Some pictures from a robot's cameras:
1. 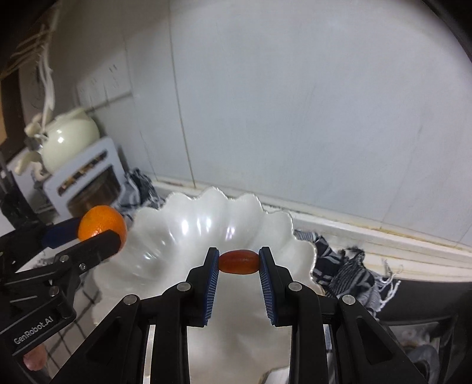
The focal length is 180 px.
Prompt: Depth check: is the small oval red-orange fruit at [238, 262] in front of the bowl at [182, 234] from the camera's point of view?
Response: yes

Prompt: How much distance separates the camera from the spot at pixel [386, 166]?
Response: 17.5 centimetres

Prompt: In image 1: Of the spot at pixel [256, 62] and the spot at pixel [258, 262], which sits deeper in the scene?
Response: the spot at pixel [256, 62]

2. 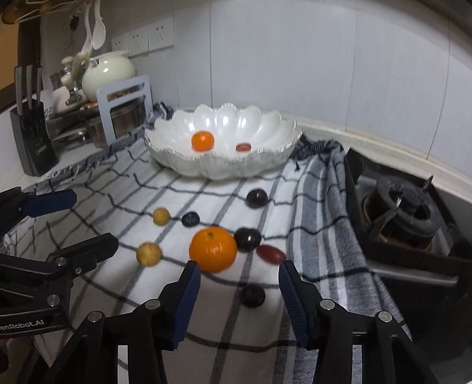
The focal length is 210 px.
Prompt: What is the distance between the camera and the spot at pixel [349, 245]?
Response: 17.0 centimetres

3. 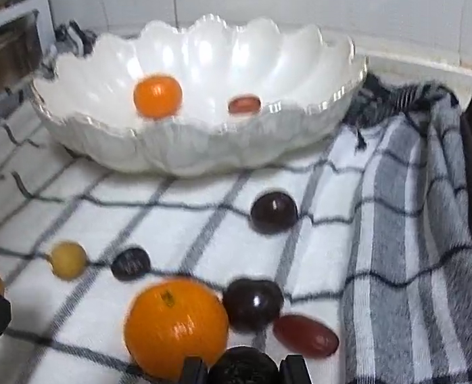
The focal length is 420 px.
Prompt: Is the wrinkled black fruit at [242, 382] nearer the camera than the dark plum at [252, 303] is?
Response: yes

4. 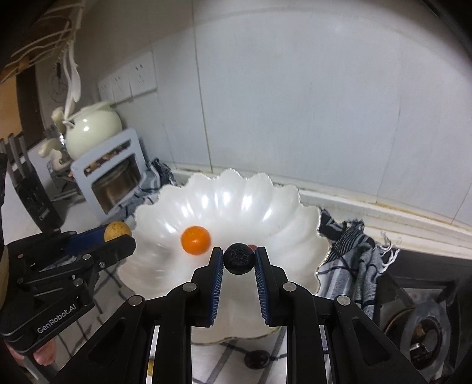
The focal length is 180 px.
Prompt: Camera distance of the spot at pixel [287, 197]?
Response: 28.9 centimetres

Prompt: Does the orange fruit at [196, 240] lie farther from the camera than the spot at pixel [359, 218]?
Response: no

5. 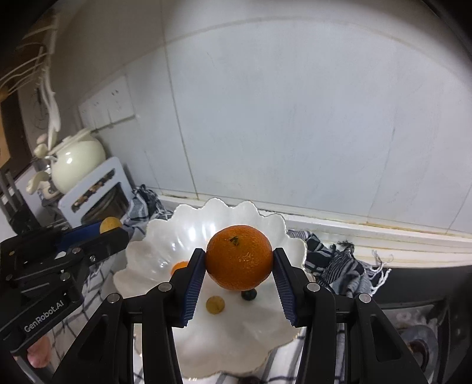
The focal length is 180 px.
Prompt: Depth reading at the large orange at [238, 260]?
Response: 10.1 centimetres

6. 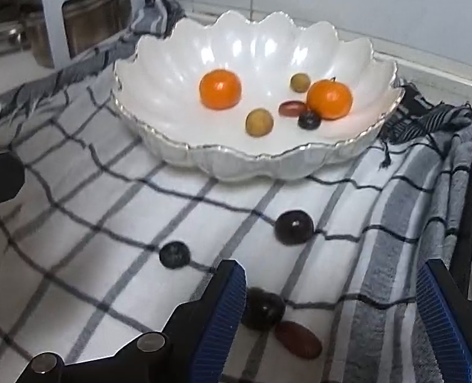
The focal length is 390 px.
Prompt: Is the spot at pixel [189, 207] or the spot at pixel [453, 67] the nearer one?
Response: the spot at pixel [189, 207]

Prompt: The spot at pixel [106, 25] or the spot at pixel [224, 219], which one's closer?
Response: the spot at pixel [224, 219]

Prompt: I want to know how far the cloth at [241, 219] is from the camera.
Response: 30.5 centimetres

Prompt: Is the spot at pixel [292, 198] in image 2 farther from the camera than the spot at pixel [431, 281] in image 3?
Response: yes

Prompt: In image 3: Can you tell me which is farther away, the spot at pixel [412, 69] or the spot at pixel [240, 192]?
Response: the spot at pixel [412, 69]

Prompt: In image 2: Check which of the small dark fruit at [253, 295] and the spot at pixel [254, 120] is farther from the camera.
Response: the spot at pixel [254, 120]

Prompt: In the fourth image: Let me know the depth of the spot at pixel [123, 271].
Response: 18.0 centimetres

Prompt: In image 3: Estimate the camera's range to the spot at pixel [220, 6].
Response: 46.9 centimetres

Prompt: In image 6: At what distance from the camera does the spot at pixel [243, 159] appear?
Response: 26.3 centimetres

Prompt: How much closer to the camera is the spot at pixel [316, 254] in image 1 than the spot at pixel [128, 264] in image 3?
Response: 3.2 centimetres

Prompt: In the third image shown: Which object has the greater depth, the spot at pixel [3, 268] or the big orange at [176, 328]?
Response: the spot at pixel [3, 268]

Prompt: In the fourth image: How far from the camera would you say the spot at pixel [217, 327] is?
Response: 16.4 centimetres

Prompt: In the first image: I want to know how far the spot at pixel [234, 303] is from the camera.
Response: 21.0 centimetres

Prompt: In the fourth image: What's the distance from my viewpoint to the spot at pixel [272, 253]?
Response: 26.1 centimetres

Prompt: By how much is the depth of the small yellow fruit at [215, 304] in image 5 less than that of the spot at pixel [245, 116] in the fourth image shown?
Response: 6.1 centimetres

